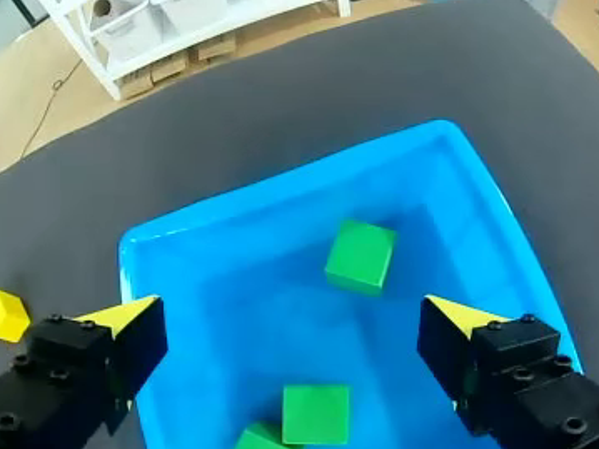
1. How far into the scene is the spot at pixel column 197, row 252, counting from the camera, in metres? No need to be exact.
That's 0.17 m.
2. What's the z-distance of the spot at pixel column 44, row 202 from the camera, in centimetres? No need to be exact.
That's 28 cm.
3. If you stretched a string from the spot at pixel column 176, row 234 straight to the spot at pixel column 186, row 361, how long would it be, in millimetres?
Estimated: 73 mm.
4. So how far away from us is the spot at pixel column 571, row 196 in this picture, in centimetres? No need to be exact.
Close to 19 cm.
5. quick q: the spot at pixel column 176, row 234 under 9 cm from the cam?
No.
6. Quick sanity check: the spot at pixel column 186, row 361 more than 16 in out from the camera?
No.
